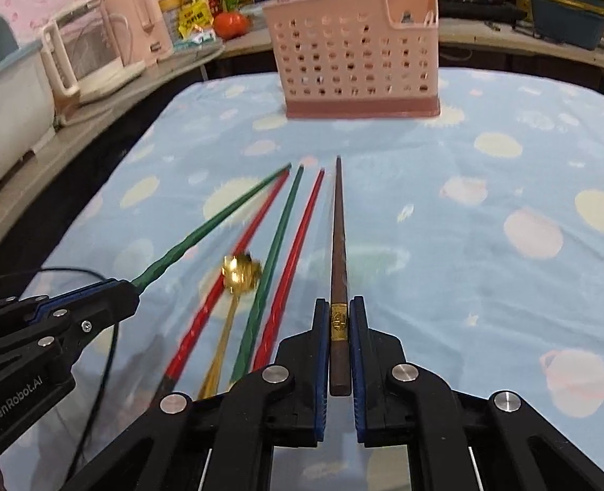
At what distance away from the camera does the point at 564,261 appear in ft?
0.546

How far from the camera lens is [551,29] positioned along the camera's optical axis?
1.495ft

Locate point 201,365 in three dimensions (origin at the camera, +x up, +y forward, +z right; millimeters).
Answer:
(-71, 182, -61)

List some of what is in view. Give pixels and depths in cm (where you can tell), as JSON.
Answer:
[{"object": "gold flower spoon", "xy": [237, 275], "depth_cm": 21.3}, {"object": "basket", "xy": [357, 50], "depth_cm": 29.1}, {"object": "brown chopstick", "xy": [339, 232]}]

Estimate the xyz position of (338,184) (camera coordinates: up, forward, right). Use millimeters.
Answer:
(48, 255, 28)

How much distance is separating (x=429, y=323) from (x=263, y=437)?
134 mm

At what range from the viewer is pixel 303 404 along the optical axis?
0.070 metres

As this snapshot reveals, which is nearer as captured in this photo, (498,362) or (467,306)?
(498,362)

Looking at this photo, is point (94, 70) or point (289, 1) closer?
point (289, 1)

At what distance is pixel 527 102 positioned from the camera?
1.044ft

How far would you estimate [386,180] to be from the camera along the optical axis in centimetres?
26.0

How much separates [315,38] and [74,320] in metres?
0.324

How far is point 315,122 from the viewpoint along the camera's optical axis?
35.9cm

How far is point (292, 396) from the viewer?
74mm

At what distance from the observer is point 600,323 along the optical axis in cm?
13.0

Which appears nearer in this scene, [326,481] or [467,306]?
[326,481]

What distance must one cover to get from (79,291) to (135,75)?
1.956 ft

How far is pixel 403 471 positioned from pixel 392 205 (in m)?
0.181
